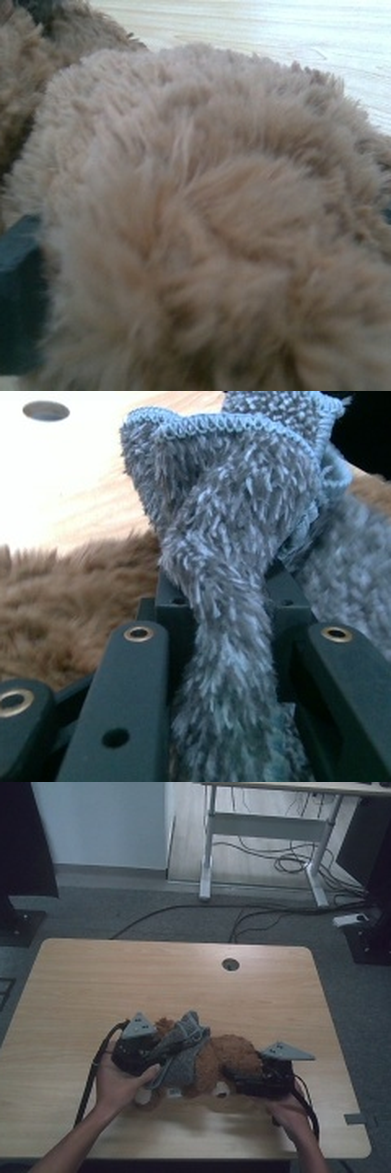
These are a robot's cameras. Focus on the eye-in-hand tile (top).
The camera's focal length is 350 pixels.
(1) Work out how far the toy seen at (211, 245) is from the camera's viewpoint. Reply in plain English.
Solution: Maybe 6.9 cm.
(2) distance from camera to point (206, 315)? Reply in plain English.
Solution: 6.3 cm.
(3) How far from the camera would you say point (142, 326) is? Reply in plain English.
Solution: It's 6.4 cm away.
